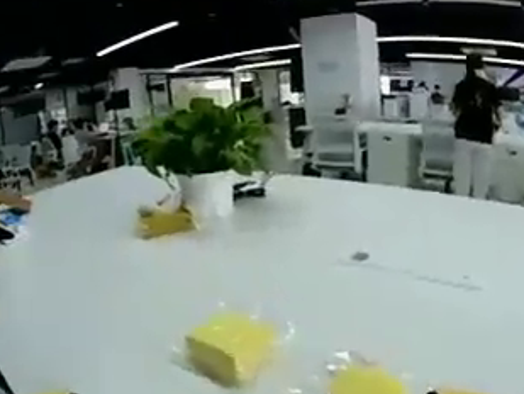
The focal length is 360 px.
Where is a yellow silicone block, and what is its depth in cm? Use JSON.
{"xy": [233, 347], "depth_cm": 39.7}
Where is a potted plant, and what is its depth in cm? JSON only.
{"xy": [206, 143], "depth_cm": 82.3}
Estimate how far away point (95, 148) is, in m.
5.607
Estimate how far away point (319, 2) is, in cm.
465.5
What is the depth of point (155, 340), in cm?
48.2
